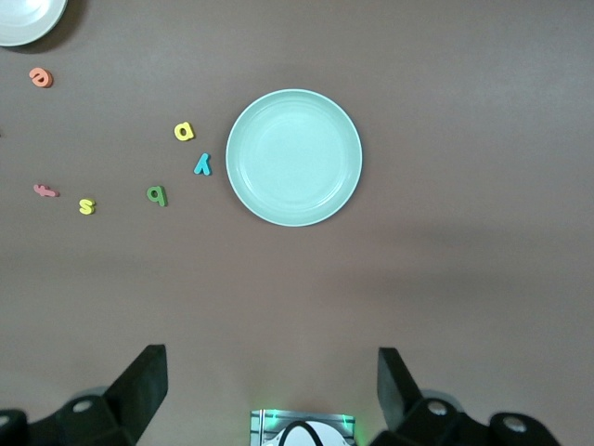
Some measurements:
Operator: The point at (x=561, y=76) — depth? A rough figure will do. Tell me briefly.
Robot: 0.51 metres.
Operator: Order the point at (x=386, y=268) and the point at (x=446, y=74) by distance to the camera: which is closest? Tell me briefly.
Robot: The point at (x=446, y=74) is nearer.
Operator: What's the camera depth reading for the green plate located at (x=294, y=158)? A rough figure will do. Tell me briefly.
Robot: Close to 0.54 metres.
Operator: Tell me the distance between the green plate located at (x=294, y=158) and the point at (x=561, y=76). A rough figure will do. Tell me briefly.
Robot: I get 0.40 metres.
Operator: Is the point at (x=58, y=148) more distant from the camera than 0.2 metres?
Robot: Yes.
